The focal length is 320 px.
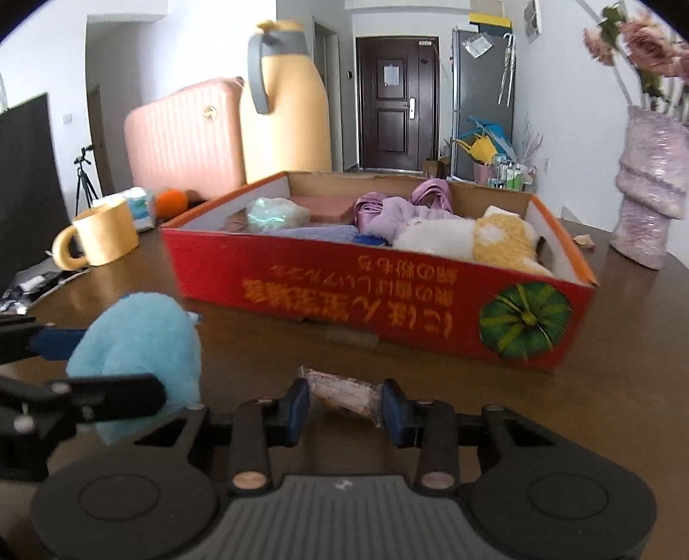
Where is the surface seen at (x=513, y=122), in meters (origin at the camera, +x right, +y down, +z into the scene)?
(1.462, -1.649, 2.154)

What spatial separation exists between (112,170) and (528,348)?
4831 mm

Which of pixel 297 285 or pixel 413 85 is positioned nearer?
pixel 297 285

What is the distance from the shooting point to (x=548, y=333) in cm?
16.6

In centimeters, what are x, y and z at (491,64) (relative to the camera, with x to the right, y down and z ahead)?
(126.0, -213.4, 193.5)

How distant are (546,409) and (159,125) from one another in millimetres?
708

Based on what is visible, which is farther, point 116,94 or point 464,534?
point 116,94

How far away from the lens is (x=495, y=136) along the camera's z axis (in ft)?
5.979

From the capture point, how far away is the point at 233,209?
324 mm

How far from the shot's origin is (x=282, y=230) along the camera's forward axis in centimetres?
28.9

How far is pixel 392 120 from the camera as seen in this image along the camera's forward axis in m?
3.947

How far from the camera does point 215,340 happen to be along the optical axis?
0.227 m

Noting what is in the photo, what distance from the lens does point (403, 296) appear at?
0.191 meters

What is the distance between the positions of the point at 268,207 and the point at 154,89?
12.310ft

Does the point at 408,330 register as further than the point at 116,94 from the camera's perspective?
No

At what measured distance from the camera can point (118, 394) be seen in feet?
0.322

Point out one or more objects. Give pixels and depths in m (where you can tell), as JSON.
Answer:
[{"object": "yellow mug", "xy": [101, 239], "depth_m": 0.353}, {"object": "small clear-wrapped packet", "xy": [345, 390]}]

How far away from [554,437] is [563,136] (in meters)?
1.690
